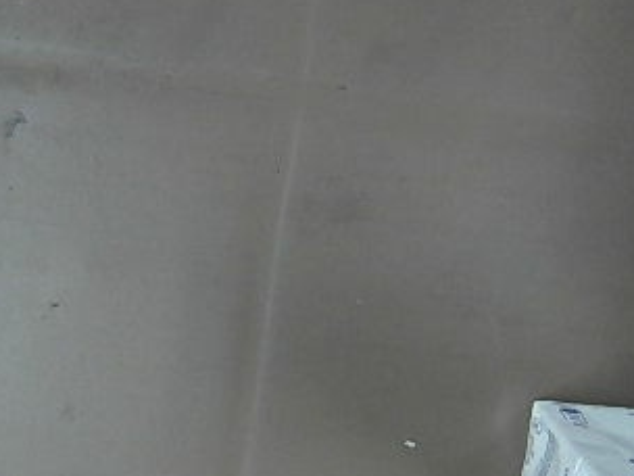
Let me check the distance from the spot at pixel <67, 222> to the spot at pixel <65, 99>. I need it in millimeters. Answer: Just about 53 mm.
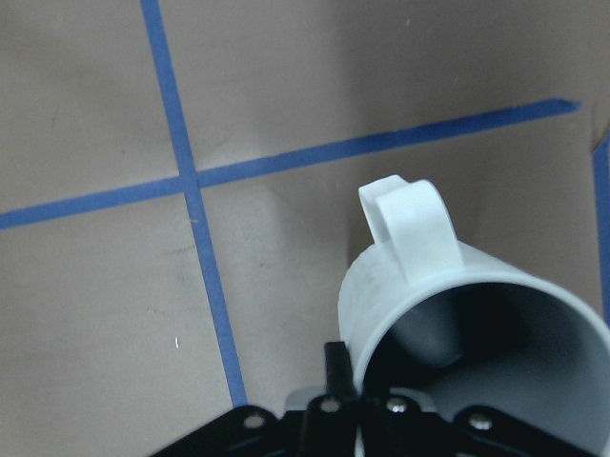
Let me check the distance from the spot at pixel <579, 214> to the spot at pixel <564, 161>. I need it in millimeters. Answer: Just about 34 mm.
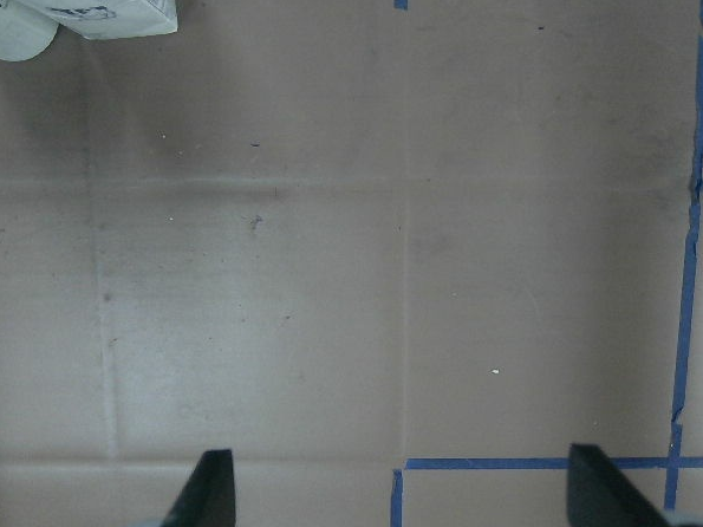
Let me check the distance from the spot at pixel <140, 37> to the spot at pixel <209, 80>. I need it in millimeters. Answer: Just about 64 mm.
